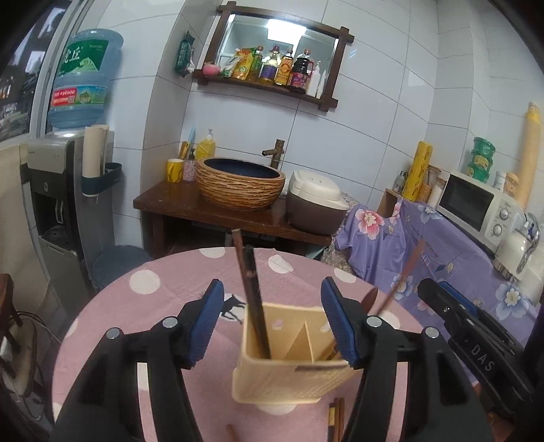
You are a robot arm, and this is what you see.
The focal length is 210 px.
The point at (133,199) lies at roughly 0.733 m from the camera.
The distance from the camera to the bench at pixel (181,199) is 0.769 m.
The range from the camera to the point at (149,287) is 0.353 m.
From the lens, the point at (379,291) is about 0.525 m away.
